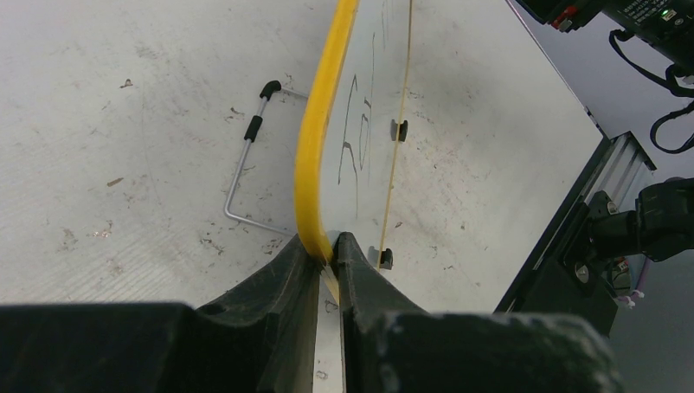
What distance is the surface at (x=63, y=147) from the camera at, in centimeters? Roughly 28.7 centimeters from the viewpoint.
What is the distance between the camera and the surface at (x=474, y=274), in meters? I'd say 0.446 meters.
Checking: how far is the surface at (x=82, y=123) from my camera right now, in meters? Depth: 0.298 meters.
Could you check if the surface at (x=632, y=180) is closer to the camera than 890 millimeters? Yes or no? yes
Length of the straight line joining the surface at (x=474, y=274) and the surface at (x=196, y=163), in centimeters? Straight line: 33.1 centimeters.
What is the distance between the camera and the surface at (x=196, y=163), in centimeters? Estimated at 33.2 centimeters.
